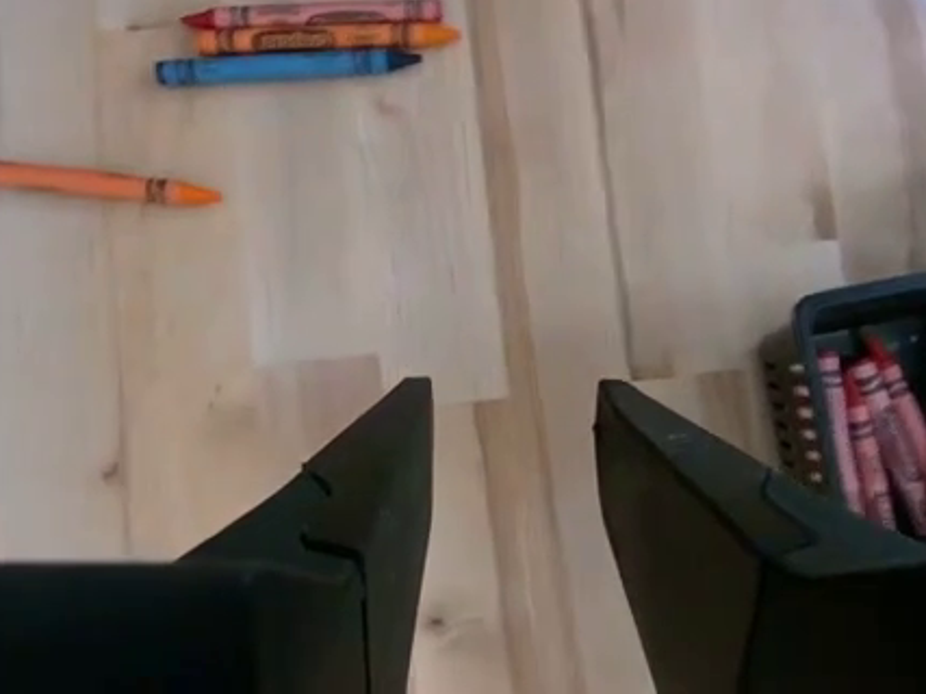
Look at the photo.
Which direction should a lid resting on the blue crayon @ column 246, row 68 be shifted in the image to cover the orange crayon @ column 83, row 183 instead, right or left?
left
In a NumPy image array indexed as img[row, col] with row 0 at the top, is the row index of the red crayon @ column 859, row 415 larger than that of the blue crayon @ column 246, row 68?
yes
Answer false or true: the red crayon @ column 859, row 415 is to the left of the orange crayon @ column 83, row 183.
false
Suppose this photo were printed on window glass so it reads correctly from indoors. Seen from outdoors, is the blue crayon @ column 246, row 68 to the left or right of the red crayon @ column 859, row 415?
right
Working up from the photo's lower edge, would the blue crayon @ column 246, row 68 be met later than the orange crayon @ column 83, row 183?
yes
